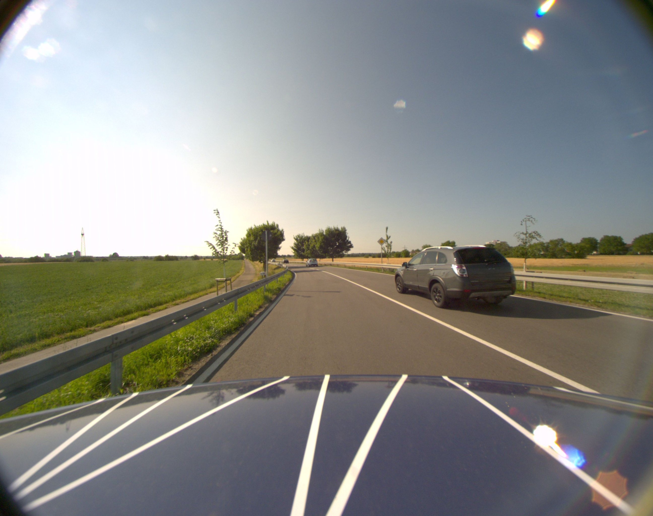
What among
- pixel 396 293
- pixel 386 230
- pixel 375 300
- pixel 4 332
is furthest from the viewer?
pixel 386 230

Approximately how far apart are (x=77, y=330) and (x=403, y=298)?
1571 centimetres

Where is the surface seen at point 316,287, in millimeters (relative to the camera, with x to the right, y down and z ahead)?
(-670, 1542, 13053)

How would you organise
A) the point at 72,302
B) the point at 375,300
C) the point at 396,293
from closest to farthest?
the point at 375,300, the point at 396,293, the point at 72,302

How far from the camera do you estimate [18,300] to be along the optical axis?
59.7 feet

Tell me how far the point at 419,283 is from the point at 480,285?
2.64 metres

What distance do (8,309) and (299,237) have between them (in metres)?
61.4

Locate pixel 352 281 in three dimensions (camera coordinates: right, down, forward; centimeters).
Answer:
(170, 139, 1549)

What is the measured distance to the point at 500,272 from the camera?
14.7 ft

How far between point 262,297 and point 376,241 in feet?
50.7

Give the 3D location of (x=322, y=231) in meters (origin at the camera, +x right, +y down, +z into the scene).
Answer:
(-1.12, -6.27, 49.33)

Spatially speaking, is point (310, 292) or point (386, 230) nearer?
point (310, 292)

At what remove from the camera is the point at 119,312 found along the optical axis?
553 inches

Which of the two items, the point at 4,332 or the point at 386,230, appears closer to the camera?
the point at 4,332

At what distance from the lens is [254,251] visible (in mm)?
29744

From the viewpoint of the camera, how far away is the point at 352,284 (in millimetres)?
13767

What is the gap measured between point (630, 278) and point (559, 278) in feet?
149

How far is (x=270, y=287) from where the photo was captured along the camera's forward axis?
41.5 feet

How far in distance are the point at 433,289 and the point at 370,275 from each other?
1195cm

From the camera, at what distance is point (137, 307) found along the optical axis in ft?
51.3

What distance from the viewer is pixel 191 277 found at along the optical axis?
38.5 meters

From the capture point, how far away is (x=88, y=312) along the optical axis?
1479 cm

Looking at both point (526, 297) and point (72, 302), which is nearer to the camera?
point (526, 297)
